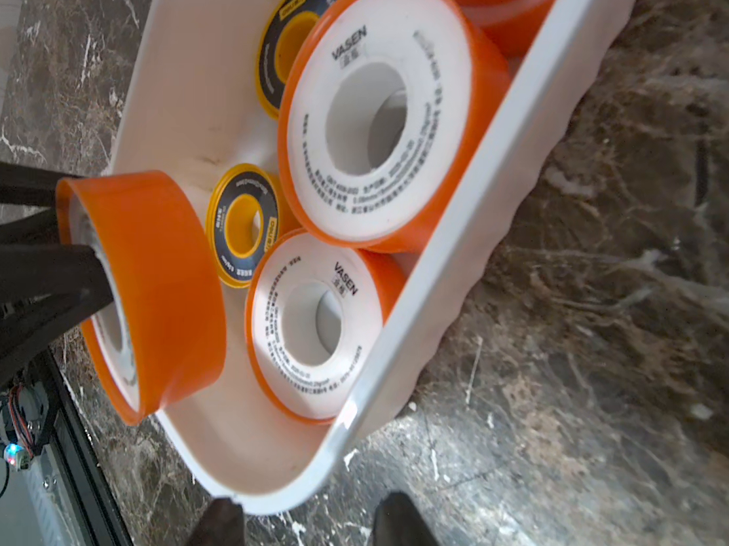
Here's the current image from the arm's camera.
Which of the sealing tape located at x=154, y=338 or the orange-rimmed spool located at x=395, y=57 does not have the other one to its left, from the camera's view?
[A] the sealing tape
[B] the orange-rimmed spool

[A]

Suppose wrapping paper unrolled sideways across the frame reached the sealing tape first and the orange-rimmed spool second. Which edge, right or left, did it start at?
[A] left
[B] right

[A]

